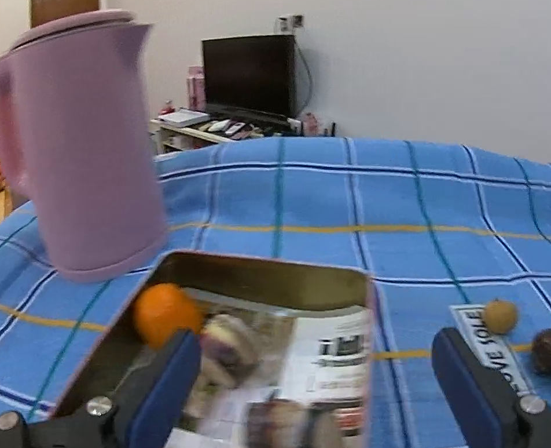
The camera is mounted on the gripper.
Question: I want the depth gap: how far behind the spot at (355, 328) is the spot at (81, 260)?
A: 5.6 centimetres B: 3.3 centimetres C: 1.9 centimetres D: 1.1 centimetres
Answer: A

Question: I'd like the distance from the camera to the spot at (234, 215).
A: 73.4 centimetres B: 38.4 centimetres
Answer: B

Question: Which of the spot at (235, 42) and the spot at (424, 272) is the camera farther from?
A: the spot at (235, 42) B: the spot at (424, 272)
Answer: A

Question: Estimate the distance between the camera and the spot at (117, 243).
A: 30.1 centimetres B: 59.5 centimetres
Answer: A

Question: What's the camera depth reading for the spot at (106, 228)?
A: 29.0 centimetres B: 17.9 centimetres
Answer: A

